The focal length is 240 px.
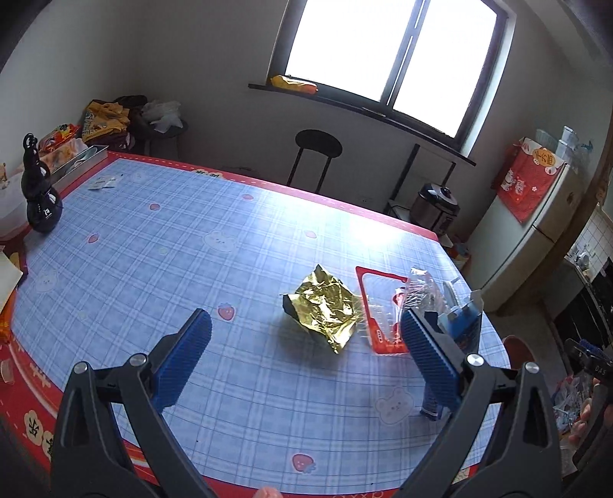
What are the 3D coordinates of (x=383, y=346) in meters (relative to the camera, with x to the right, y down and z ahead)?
(0.100, 0.131, 0.277)

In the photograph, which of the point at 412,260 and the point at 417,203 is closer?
the point at 412,260

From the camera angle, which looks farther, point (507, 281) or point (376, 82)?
point (507, 281)

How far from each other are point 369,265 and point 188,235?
36.9cm

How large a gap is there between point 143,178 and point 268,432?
2.100ft

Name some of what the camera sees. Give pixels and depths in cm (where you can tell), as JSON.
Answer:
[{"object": "black gourd-shaped bottle", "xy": [40, 199]}, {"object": "crumpled gold foil wrapper", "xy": [322, 307], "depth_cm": 36.0}, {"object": "blue carton", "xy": [464, 322], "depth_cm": 25.8}, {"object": "black stool", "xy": [318, 146], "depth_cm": 112.8}, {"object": "red plastic package", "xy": [379, 307]}, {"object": "metal tray", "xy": [77, 165]}]

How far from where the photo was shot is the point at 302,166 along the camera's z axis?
1.387 meters

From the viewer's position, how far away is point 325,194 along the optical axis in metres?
1.532

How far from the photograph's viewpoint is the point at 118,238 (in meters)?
0.350

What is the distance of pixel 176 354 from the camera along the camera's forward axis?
0.236 feet

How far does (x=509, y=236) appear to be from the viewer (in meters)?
1.194

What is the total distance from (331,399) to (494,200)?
186.5cm

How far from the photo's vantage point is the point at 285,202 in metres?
0.577

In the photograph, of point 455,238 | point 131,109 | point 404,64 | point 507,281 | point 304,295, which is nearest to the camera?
point 304,295

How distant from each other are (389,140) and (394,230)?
930 mm

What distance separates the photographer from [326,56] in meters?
1.048

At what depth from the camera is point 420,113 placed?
1296mm

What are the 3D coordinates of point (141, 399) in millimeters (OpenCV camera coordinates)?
(-48, 44, 44)
